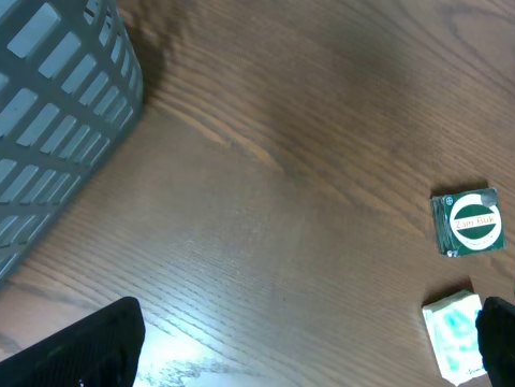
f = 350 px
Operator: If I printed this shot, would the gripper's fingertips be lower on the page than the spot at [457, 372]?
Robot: No.
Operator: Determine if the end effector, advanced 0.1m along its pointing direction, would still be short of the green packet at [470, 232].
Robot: yes
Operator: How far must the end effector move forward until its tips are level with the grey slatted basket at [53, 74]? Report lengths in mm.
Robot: The gripper's remaining advance to be level with the grey slatted basket at [53, 74] is 120mm.
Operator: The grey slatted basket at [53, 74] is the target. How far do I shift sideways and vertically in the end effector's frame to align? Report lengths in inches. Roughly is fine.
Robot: To line the gripper up with the grey slatted basket at [53, 74] in its own frame, it should move 5in to the left and 2in up.
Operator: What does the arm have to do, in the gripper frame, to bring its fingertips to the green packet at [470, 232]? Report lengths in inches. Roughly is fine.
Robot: The fingertips will meet the green packet at [470, 232] after a gripper-frame move of 6in to the right, 4in down and 9in forward.
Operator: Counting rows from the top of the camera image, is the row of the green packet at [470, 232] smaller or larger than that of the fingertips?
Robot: The row number is smaller for the green packet at [470, 232].
